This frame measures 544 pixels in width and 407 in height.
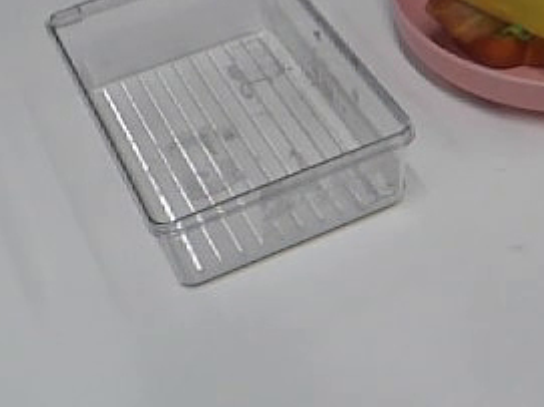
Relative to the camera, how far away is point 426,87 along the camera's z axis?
560mm

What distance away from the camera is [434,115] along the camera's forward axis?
54.3cm

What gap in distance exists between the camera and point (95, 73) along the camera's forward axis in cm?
59.2

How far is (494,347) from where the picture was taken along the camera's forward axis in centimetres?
42.9

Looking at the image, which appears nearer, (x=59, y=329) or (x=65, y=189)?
(x=59, y=329)

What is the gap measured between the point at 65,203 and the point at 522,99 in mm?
247

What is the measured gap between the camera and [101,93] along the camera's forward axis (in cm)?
59.2

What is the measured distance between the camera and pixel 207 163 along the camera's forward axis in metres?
0.537

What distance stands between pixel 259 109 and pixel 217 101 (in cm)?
2.6

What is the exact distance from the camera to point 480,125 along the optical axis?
533 millimetres

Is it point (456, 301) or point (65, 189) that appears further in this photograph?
point (65, 189)

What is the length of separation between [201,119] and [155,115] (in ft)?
0.090

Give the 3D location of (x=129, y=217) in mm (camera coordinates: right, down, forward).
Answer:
(-73, 8, 515)

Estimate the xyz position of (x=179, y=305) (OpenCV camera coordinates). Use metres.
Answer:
(-0.043, 0.048, 0.469)

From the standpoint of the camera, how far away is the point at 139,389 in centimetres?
43.7

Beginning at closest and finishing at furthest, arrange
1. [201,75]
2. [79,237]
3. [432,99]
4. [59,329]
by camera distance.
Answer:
[59,329], [79,237], [432,99], [201,75]

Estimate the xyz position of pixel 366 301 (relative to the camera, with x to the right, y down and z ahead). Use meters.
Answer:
(0.044, 0.046, 0.456)

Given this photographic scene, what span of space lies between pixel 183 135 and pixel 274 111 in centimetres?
5.2

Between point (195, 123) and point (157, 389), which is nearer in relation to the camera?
point (157, 389)

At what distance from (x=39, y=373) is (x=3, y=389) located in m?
0.017

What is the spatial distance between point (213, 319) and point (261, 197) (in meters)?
0.061

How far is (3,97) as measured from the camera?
1.965 feet

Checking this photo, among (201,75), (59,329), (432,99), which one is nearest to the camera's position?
(59,329)
